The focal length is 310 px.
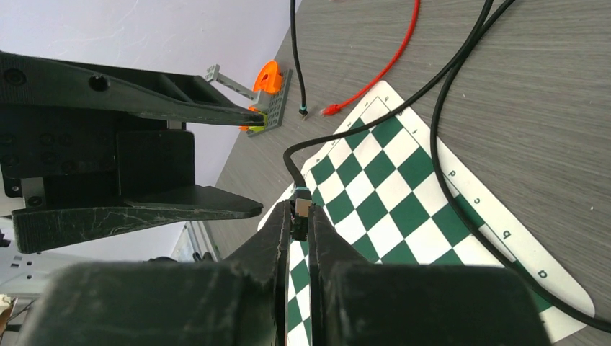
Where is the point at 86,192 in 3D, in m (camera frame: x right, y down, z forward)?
(-0.133, 0.011, 0.185)

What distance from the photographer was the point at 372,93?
1.426 feet

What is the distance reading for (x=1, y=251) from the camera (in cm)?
40.0

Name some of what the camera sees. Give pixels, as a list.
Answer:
- red cable (398, 55)

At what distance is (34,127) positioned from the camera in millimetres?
157

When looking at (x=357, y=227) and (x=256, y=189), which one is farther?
(x=256, y=189)

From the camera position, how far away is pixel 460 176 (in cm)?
30.0

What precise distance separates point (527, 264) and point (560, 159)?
0.281 ft

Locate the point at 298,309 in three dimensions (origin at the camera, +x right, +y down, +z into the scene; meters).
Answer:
(-0.012, 0.182, 0.418)

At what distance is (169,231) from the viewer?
0.87m

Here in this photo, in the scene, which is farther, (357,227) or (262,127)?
(262,127)

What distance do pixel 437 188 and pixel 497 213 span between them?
6.2 cm

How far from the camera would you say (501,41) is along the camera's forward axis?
30.9cm

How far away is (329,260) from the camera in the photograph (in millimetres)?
80

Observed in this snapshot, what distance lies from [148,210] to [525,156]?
0.29 metres

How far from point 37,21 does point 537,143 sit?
0.81 m

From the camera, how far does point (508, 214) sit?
0.26m

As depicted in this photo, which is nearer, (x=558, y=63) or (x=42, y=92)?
(x=42, y=92)
